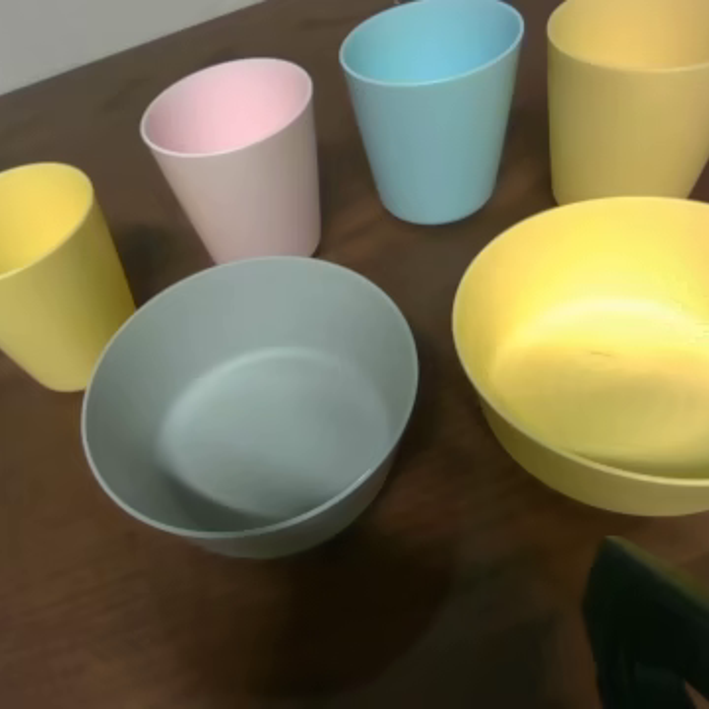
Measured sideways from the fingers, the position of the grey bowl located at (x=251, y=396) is 0.01 m left.
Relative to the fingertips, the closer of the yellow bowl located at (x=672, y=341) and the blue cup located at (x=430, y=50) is the yellow bowl.
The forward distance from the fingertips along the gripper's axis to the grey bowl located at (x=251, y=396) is 0.17 m.
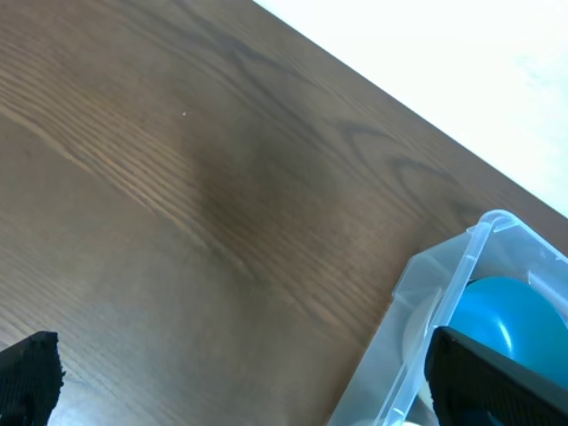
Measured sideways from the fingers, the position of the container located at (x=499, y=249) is 0.28 m right.
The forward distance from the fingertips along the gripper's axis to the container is 0.28 m.
